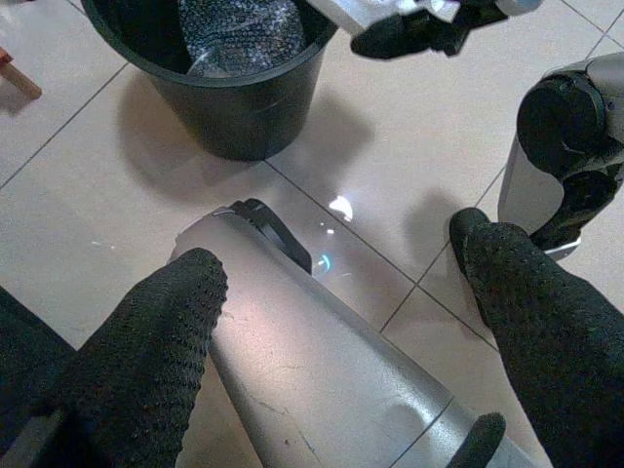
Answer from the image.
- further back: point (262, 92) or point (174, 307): point (262, 92)
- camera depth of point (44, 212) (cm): 56
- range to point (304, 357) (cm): 15
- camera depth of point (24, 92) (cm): 57
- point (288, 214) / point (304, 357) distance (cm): 44
